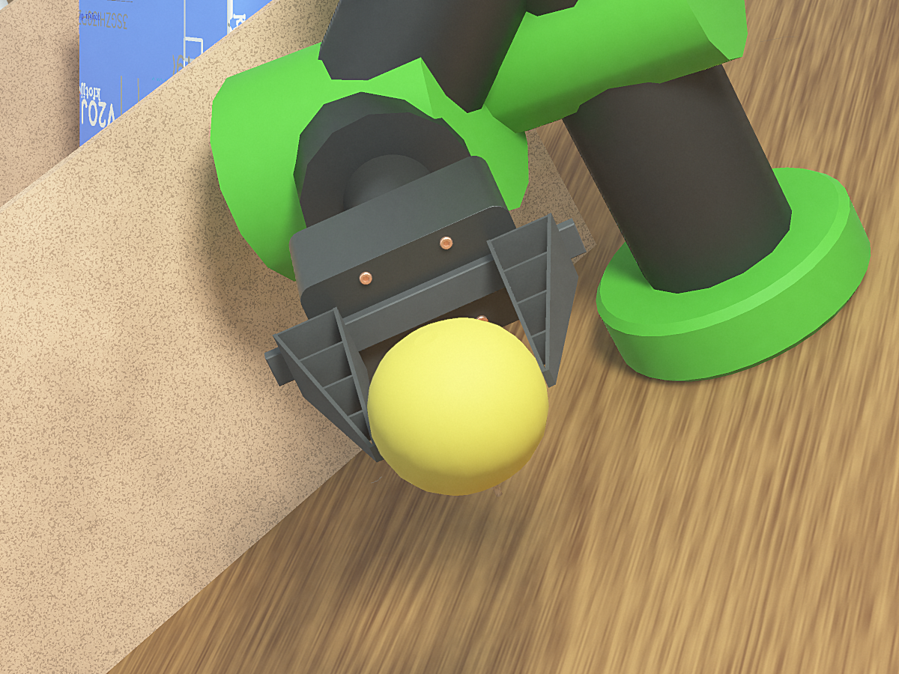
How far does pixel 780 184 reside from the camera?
44.96 inches

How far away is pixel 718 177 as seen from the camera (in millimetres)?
1068

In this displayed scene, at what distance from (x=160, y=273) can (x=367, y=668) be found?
0.736 ft

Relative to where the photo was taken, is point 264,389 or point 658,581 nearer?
point 658,581

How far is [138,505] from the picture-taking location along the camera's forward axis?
3.710 ft

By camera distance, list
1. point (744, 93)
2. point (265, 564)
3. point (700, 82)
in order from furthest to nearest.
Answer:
point (744, 93)
point (265, 564)
point (700, 82)

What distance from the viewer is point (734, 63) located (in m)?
1.37

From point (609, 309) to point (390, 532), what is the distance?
0.496ft

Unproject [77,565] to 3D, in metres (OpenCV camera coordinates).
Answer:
(-0.180, 0.111, 1.117)

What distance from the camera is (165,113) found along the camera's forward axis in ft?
3.63

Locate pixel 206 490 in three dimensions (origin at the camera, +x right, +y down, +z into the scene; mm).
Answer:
(-121, 77, 1150)

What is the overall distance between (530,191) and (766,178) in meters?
0.18

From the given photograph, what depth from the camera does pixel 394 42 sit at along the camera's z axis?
999 mm

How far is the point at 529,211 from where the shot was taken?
1.23m

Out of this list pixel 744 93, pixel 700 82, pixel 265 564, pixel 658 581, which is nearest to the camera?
pixel 658 581

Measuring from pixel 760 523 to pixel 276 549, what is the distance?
0.923ft

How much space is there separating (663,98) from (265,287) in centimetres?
23.2

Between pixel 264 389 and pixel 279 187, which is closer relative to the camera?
pixel 279 187

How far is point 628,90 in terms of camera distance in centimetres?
104.1

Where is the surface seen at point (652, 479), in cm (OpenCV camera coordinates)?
(9.2, 6.5, 104.7)

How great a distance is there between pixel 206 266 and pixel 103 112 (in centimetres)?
19.2

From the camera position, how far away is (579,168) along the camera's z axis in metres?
1.35
